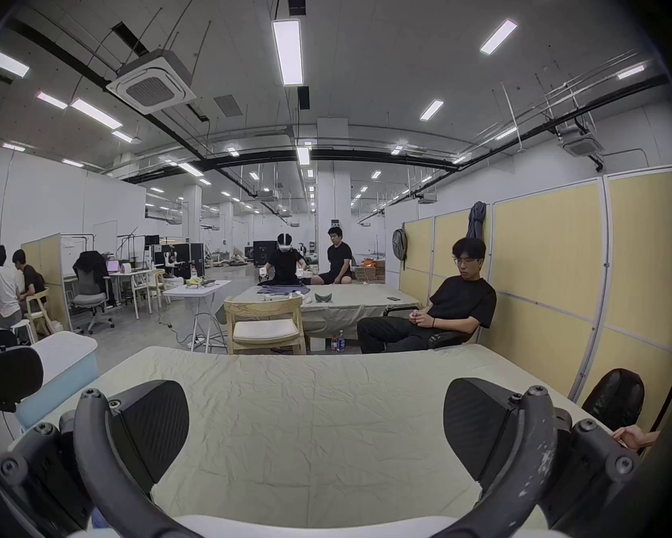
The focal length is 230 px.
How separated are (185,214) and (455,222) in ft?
25.866

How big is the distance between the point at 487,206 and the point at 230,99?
6540 mm

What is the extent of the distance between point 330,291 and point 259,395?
205.7cm

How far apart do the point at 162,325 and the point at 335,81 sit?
6.320 meters

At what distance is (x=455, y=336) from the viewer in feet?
3.965

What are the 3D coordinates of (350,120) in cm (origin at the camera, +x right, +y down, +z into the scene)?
(55.6, -484.5, 645.3)

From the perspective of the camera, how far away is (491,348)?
1.385 m

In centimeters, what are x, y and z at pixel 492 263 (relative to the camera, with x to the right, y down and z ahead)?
(119.6, -4.6, 149.2)

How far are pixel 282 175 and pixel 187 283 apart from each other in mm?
6686

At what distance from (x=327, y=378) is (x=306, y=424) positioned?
290mm

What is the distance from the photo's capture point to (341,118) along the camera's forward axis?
6311 millimetres

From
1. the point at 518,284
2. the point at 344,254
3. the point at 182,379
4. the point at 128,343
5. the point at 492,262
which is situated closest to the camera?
the point at 182,379

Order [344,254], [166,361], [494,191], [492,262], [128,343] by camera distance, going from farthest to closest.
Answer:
1. [494,191]
2. [344,254]
3. [128,343]
4. [492,262]
5. [166,361]

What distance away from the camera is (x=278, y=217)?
7840 millimetres

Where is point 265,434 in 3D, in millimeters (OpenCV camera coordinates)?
(-207, 505, 554)

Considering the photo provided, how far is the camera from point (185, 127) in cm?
518.7

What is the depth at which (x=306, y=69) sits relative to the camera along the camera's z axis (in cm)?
394.2

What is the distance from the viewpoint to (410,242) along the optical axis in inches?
123.45

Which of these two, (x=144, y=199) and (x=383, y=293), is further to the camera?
(x=144, y=199)

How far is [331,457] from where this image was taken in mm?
485

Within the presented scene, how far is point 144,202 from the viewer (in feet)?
15.982

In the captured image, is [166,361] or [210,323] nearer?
[166,361]

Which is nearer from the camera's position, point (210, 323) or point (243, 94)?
point (210, 323)
